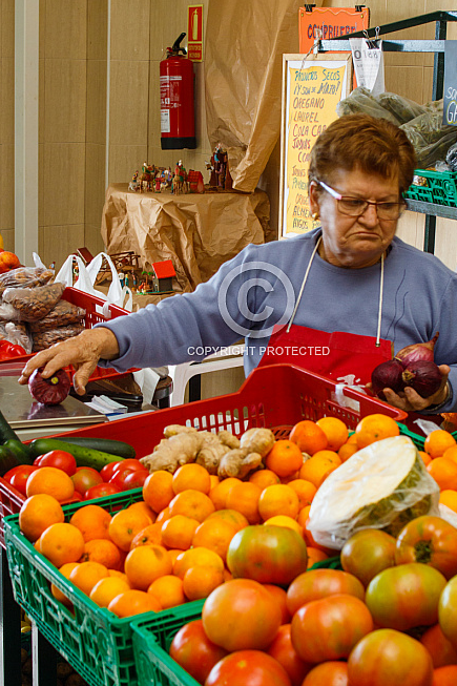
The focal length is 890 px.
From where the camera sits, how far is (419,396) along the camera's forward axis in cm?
202

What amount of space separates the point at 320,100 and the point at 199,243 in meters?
1.37

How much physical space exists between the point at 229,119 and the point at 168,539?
3.96 m

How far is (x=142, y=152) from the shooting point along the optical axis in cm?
630

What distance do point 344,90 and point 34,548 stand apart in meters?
2.68

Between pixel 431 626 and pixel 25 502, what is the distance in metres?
0.68

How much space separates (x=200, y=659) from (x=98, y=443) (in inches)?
31.6

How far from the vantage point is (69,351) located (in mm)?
2045

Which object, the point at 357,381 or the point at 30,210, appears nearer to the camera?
the point at 357,381

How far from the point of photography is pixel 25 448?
68.3 inches

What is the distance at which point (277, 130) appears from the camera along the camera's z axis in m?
4.69

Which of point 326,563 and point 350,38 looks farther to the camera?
point 350,38

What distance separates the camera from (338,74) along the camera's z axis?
11.7 feet

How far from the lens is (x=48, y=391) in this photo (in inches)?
87.3

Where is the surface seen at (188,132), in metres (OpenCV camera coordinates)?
(-0.25, -1.33, 5.60)

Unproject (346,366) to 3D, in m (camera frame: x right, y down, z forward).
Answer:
(0.30, 0.06, 2.23)

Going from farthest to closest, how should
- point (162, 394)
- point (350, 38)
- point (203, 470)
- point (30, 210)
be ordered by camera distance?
point (30, 210), point (350, 38), point (162, 394), point (203, 470)

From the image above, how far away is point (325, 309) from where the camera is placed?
2255 mm

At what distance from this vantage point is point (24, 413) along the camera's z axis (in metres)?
2.25

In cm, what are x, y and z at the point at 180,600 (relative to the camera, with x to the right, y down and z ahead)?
(-6, 33, 117)

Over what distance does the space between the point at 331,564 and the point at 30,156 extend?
506cm

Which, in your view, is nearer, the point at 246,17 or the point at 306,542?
the point at 306,542

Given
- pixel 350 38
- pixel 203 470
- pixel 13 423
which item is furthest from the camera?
pixel 350 38
